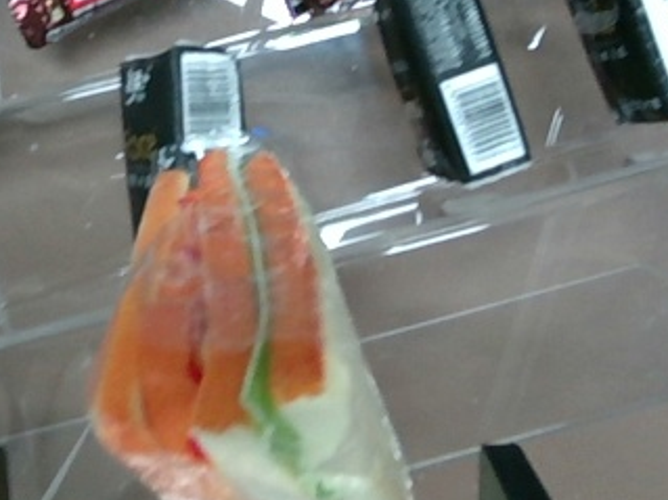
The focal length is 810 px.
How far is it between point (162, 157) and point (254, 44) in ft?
0.490

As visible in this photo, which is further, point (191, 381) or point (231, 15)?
point (231, 15)

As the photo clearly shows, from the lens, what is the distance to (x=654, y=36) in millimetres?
266

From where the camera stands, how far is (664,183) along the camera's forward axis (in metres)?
0.269

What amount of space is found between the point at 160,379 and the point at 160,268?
41mm

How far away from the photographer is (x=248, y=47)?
1.278ft

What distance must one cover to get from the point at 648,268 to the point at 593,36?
8.8 cm

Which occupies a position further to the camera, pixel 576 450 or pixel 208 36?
pixel 576 450

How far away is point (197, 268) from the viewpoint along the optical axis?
198 millimetres

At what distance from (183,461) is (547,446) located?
0.306m

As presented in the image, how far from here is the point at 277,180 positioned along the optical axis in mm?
229

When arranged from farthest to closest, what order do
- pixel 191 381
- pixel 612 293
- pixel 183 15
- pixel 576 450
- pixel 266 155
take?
pixel 576 450 > pixel 183 15 > pixel 612 293 > pixel 266 155 > pixel 191 381

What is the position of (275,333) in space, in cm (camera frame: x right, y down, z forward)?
(-1.2, 1.7, 16.5)

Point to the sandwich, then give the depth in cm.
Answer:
(241, 377), 16.2 cm

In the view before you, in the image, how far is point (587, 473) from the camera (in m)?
0.435

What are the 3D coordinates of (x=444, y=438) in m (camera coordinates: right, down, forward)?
(0.037, 0.063, 0.282)

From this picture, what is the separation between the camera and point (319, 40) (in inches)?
15.39

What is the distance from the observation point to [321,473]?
171mm
